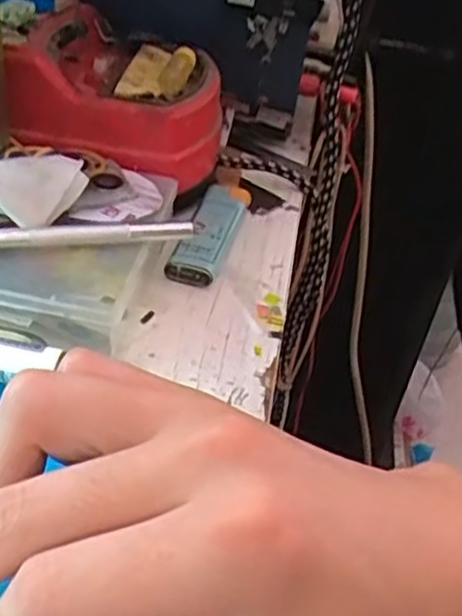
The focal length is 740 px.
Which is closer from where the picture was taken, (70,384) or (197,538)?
(197,538)

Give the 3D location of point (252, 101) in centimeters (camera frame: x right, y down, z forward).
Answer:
(1.2, -11.9, 43.1)

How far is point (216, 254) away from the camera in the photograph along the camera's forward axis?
341 millimetres

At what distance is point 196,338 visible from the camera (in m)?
0.31

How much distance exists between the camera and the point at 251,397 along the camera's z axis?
0.28 m

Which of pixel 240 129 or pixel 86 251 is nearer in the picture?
pixel 86 251

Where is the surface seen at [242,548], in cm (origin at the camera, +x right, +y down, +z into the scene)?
(0.2, 5.2, 15.7)

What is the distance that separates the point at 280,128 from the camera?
444mm

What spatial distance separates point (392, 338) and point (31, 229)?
713mm

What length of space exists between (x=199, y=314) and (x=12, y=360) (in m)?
0.09

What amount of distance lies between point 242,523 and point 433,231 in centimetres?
69.3

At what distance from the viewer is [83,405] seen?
19.0cm

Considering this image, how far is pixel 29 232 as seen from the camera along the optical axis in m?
0.29

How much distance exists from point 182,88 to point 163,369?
0.15 meters

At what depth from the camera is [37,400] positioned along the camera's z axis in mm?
185

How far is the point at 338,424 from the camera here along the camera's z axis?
2.867ft

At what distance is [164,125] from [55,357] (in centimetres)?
13.8

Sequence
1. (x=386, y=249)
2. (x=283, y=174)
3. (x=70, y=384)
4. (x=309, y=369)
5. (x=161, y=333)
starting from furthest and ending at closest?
(x=386, y=249)
(x=309, y=369)
(x=283, y=174)
(x=161, y=333)
(x=70, y=384)

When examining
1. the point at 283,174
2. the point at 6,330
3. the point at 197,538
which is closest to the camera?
the point at 197,538

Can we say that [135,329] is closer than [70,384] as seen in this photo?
No

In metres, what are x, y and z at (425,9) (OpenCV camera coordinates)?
(0.146, -0.225, 0.576)

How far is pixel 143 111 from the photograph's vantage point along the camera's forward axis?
343mm

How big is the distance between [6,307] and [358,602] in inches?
6.55
